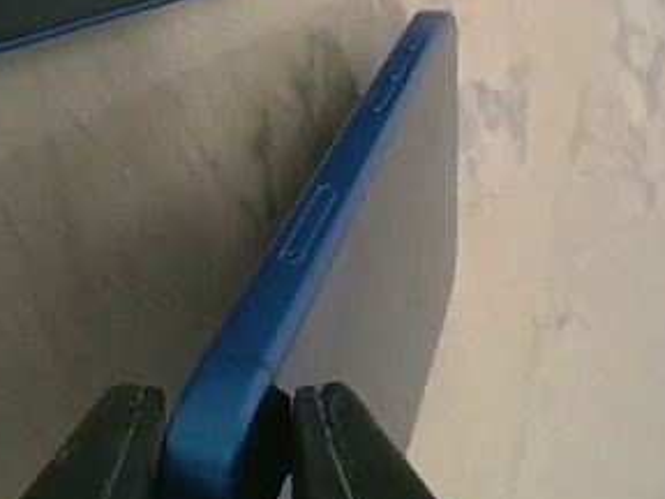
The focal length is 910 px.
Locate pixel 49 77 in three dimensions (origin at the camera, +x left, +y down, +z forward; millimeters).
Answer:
(41, -25, 125)

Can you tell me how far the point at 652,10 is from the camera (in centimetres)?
42.0

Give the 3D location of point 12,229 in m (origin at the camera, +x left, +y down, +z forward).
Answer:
(0.044, -0.003, 0.122)

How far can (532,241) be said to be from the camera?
0.299 meters

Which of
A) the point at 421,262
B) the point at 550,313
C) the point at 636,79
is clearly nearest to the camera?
the point at 421,262

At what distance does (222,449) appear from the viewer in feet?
0.267

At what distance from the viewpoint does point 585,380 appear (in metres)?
0.352

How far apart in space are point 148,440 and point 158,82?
76mm

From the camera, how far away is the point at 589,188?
1.148 ft

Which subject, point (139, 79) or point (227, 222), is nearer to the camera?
point (139, 79)

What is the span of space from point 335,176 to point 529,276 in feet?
0.595

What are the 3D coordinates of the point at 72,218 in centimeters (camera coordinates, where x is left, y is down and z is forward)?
(3.9, -0.5, 13.2)

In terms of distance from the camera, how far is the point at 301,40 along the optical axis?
0.590ft

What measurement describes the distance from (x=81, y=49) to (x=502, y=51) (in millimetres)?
168

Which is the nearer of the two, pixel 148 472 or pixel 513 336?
pixel 148 472

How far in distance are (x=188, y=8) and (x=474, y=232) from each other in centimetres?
13.1

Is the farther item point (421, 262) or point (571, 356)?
point (571, 356)

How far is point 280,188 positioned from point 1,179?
67mm

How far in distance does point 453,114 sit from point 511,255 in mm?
80

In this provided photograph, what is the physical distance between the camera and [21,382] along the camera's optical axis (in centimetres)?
12.6

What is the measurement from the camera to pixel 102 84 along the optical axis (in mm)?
134

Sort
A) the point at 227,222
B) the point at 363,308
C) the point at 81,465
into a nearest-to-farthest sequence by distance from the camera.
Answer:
the point at 81,465
the point at 363,308
the point at 227,222

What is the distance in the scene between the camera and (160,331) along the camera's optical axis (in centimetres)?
15.0
